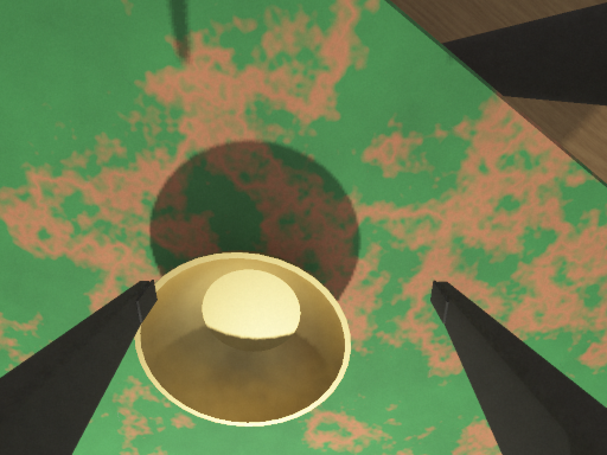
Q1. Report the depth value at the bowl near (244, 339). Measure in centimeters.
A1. Roughly 23.0 centimeters

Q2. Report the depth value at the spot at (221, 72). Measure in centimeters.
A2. Roughly 17.6 centimeters

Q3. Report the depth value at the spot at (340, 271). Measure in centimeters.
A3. Roughly 21.7 centimeters

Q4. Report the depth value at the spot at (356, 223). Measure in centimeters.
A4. Roughly 20.5 centimeters

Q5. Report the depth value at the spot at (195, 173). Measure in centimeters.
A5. Roughly 19.4 centimeters

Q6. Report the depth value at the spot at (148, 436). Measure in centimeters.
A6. Roughly 26.9 centimeters

